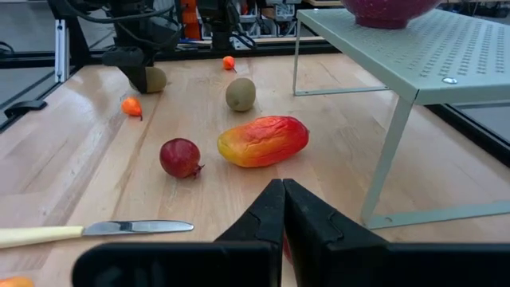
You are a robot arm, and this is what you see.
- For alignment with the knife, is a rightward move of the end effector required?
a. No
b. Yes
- a
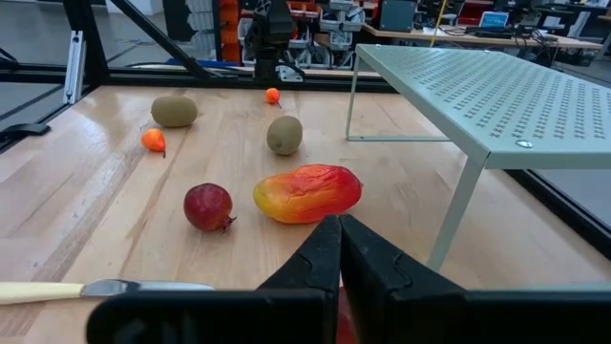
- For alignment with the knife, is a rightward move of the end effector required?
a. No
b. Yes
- a
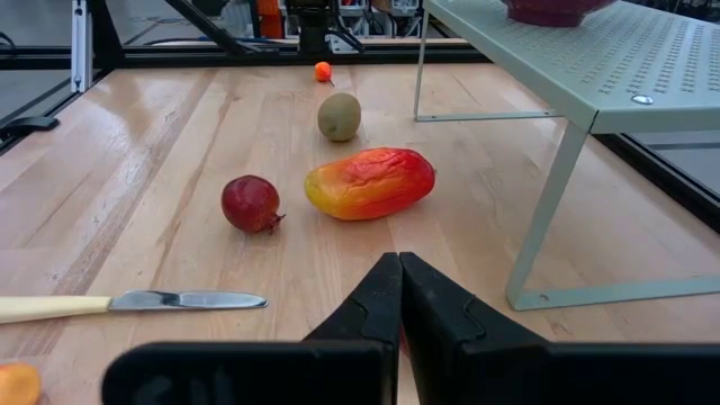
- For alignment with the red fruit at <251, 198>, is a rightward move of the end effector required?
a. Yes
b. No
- b
